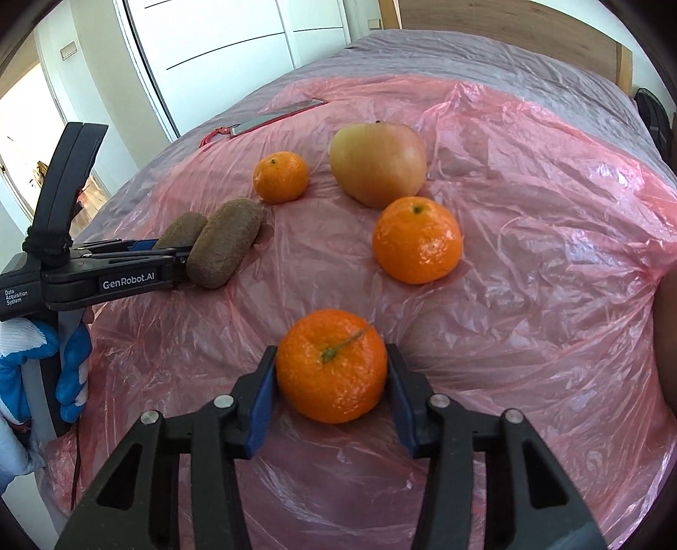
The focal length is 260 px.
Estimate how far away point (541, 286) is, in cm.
10.1
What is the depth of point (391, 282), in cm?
12.8
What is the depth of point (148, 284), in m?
0.12
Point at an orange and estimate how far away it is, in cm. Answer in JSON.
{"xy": [332, 358], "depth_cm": 9.0}
